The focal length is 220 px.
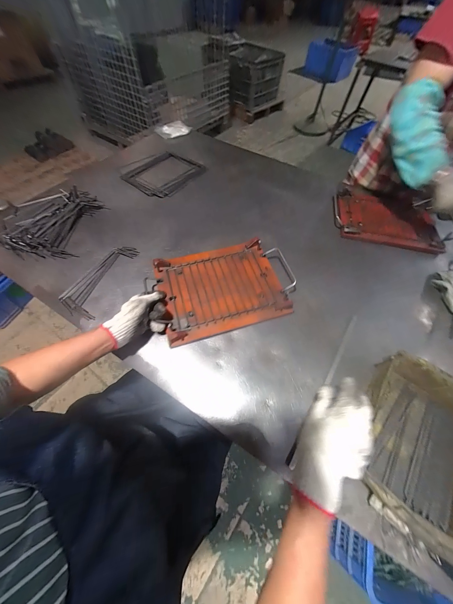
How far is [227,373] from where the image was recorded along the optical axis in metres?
0.481

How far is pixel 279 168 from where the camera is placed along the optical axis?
0.934 m

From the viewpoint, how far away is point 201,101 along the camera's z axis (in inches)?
78.68

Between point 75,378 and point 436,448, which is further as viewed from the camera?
point 75,378

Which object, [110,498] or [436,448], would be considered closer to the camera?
[110,498]

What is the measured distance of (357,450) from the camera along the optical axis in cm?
29.1

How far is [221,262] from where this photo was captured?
2.002 feet

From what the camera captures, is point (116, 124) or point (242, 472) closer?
point (242, 472)

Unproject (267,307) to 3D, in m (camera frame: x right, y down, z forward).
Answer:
(0.102, 0.013, 0.549)

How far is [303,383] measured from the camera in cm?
46.3

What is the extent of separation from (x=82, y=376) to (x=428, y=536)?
1.292 metres

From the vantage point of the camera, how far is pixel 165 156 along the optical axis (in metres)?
0.899

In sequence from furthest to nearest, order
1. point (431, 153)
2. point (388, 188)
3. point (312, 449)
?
point (388, 188)
point (431, 153)
point (312, 449)

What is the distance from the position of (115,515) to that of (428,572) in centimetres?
46.8

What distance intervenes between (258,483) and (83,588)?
95.1 centimetres

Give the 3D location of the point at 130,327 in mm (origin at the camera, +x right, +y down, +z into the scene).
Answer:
(-190, 51, 442)

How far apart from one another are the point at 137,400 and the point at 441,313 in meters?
0.800

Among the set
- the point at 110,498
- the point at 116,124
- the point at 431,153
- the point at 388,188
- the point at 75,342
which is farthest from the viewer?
the point at 116,124

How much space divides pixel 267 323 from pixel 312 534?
0.348m

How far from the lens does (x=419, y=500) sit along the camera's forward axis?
0.365 metres

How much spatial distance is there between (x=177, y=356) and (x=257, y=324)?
0.199 m

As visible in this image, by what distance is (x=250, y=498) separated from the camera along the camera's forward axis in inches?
35.54

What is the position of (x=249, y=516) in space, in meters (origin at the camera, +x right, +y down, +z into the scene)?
(0.089, 0.844, 0.875)
